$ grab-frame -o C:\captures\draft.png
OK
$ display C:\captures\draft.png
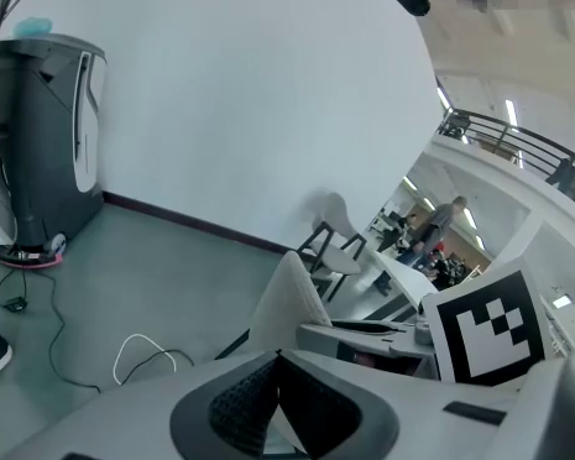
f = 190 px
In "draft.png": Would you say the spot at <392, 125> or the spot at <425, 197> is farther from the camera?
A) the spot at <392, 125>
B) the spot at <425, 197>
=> B
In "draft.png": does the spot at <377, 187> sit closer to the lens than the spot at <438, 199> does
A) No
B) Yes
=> B
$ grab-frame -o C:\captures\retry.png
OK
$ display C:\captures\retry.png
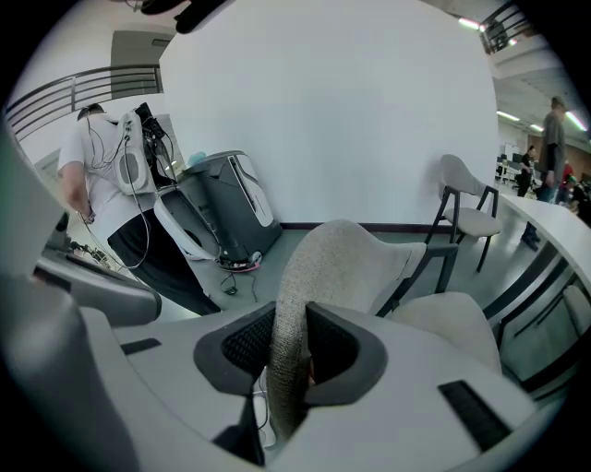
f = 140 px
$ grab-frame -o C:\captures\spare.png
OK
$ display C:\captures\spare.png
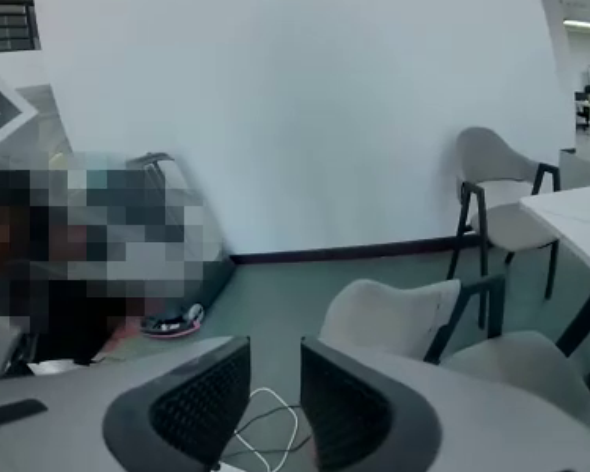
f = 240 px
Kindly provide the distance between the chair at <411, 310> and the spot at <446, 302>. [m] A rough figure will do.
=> 0.1 m.
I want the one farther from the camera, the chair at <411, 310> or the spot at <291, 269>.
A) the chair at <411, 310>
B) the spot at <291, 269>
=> B
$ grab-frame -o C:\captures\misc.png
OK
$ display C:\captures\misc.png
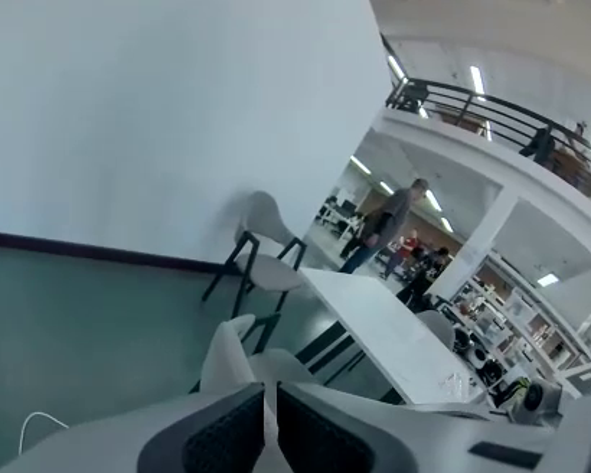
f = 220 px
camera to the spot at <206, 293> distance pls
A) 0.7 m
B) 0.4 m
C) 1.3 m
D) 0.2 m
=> C
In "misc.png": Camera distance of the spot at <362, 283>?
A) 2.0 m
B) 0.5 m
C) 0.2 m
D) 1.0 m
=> D
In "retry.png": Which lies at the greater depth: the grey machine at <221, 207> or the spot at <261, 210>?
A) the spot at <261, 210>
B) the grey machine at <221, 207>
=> A
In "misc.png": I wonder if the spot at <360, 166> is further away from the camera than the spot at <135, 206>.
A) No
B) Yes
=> B
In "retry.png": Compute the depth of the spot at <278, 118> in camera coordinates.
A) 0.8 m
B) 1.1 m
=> B
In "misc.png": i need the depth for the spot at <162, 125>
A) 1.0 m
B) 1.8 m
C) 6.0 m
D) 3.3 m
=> A
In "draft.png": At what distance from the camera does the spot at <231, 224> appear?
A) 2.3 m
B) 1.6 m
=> B
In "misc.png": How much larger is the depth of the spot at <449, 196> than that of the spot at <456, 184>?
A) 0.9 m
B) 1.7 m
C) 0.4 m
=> A
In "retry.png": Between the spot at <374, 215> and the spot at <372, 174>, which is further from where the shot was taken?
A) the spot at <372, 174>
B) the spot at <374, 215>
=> B
